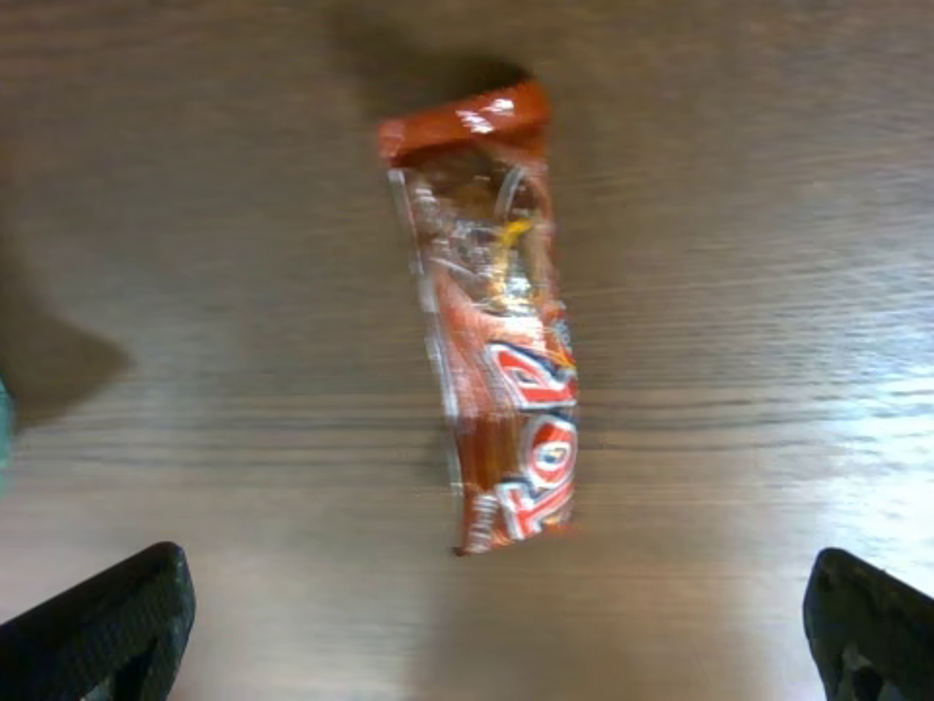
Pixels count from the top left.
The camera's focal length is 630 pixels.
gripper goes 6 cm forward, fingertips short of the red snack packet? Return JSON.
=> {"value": true}
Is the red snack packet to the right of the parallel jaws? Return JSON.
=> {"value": false}
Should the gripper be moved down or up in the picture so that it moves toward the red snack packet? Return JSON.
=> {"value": "up"}
